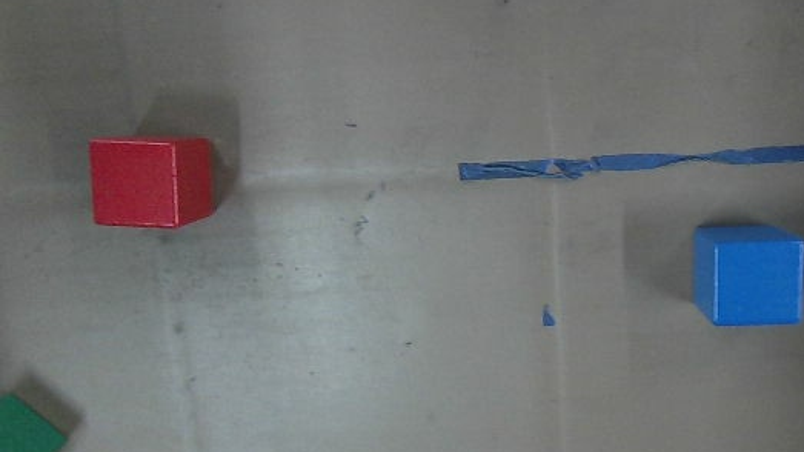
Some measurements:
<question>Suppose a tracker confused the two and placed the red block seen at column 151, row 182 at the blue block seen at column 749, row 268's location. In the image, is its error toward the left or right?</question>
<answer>right</answer>
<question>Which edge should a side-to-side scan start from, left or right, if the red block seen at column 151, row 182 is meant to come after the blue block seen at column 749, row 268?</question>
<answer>right</answer>
